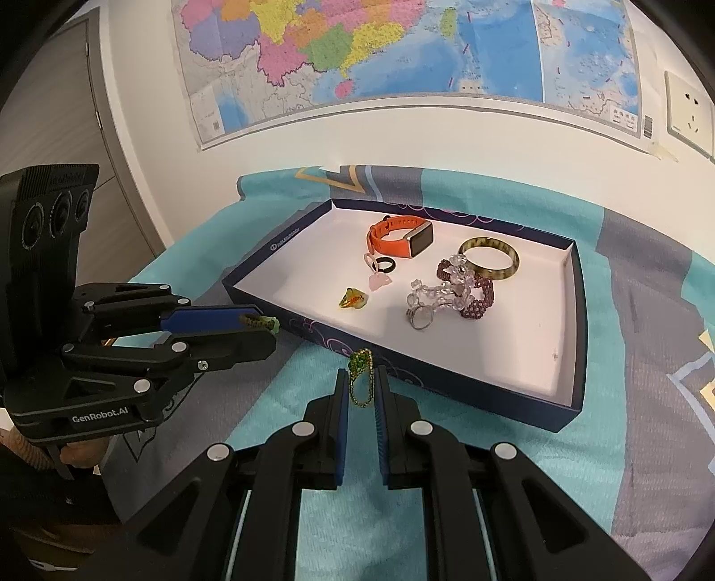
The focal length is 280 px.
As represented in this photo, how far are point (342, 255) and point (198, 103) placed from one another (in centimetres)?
62.7

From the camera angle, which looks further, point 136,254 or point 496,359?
point 136,254

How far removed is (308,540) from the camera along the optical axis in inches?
4.23

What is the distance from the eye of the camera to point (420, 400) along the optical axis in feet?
0.528

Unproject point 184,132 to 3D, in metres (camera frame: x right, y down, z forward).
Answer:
(-0.512, -0.521, 0.557)

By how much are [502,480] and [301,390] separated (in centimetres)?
14.9

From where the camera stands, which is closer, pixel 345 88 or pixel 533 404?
pixel 533 404

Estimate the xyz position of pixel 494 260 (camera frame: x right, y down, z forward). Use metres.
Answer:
(0.132, -0.048, 0.242)

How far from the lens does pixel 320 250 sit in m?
0.301

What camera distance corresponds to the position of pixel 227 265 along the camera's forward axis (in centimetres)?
32.4

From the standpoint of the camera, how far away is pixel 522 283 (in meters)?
0.215

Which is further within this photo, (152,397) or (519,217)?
(519,217)

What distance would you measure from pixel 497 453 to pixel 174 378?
11.9 centimetres

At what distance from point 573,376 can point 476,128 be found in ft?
0.997

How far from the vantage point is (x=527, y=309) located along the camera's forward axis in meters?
0.194

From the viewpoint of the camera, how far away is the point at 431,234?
0.886 ft

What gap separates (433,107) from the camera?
0.905ft

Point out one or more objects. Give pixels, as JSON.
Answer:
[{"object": "large coloured map", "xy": [365, 48]}, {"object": "teal-and-grey patterned cloth", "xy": [647, 286]}]
